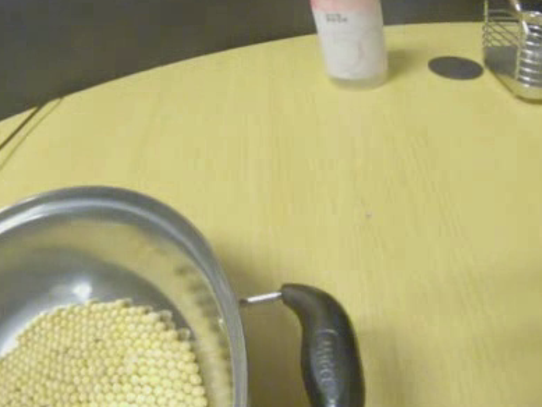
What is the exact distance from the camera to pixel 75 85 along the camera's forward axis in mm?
587

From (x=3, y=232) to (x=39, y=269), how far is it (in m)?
0.040

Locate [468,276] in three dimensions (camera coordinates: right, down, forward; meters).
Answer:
(0.113, 0.043, 0.234)

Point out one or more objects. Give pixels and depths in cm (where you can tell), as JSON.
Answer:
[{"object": "wire holder", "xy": [530, 39]}, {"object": "small bottle", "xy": [342, 3], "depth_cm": 34.7}]

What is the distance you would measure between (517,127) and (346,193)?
0.167 m

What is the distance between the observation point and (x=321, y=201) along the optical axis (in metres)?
0.307

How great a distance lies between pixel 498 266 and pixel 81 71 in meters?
0.577

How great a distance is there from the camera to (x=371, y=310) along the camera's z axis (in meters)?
0.232

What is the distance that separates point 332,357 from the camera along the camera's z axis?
145 millimetres

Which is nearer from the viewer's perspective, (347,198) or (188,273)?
(188,273)

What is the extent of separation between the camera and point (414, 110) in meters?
0.370

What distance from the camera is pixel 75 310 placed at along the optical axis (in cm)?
27.5

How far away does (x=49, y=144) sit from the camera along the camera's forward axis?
0.496 meters

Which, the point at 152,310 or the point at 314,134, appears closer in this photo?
the point at 152,310

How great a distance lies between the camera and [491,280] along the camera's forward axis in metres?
0.228

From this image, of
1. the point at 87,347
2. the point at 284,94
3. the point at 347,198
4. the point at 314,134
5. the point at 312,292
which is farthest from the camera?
the point at 284,94

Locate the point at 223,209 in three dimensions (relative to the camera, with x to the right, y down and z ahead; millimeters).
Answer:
(-34, 5, 324)

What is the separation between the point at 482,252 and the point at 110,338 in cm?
23.6
